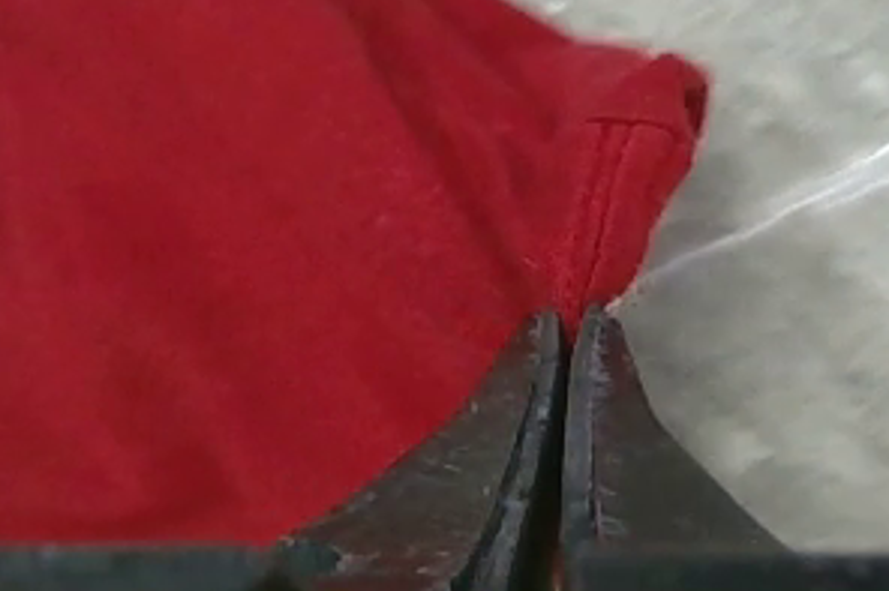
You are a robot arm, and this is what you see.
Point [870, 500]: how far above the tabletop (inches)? 0.0
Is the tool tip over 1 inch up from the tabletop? yes
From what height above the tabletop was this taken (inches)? 8.6
